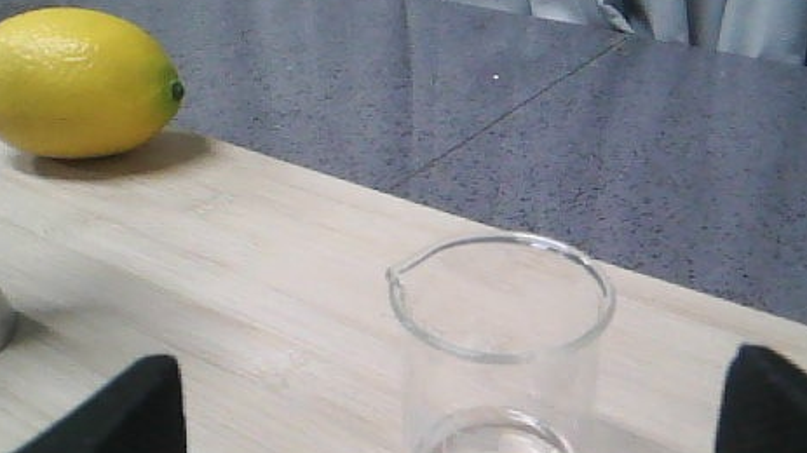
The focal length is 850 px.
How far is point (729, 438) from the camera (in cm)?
11.8
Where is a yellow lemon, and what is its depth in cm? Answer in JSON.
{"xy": [70, 82], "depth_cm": 33.6}
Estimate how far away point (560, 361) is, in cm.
16.8
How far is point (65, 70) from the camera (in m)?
0.34
